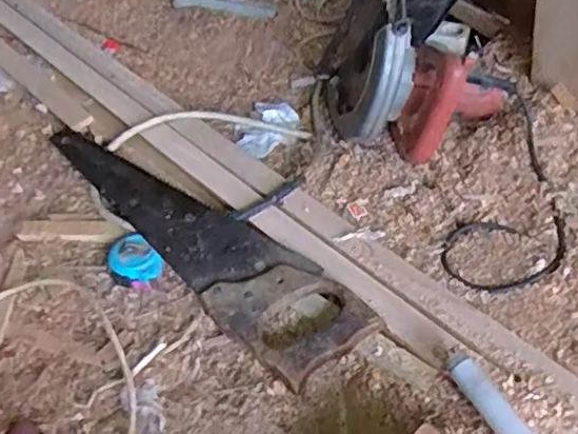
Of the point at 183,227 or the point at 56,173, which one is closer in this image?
the point at 183,227

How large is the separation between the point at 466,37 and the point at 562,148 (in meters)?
0.33

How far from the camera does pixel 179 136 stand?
0.90 meters

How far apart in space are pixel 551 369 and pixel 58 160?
0.70 meters

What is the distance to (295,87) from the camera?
102.8 cm

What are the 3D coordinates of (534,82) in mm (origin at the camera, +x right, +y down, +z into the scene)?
(358, -196, 899)

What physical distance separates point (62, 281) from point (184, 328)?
16.6 cm

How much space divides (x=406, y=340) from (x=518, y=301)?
0.440 feet

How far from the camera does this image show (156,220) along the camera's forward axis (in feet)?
2.55

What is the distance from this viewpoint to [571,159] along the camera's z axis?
80.2 cm

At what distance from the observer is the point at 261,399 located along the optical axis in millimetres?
615

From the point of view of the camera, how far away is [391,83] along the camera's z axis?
29.62 inches

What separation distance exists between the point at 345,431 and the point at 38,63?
83.6 centimetres

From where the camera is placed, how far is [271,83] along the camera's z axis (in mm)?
1047

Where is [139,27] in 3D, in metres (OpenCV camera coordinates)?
(-0.270, -0.342, 1.140)

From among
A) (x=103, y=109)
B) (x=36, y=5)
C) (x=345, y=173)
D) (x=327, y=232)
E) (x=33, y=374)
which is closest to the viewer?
(x=33, y=374)

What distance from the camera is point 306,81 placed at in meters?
1.03

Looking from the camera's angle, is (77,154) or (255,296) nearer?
(255,296)

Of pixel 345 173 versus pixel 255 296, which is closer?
pixel 255 296

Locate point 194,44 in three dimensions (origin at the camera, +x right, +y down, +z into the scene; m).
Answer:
(-0.168, -0.307, 1.120)

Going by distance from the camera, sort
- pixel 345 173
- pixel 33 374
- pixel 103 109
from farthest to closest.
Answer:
1. pixel 103 109
2. pixel 345 173
3. pixel 33 374

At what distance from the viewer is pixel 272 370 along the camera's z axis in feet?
2.01

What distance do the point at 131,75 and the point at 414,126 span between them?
1.562 feet
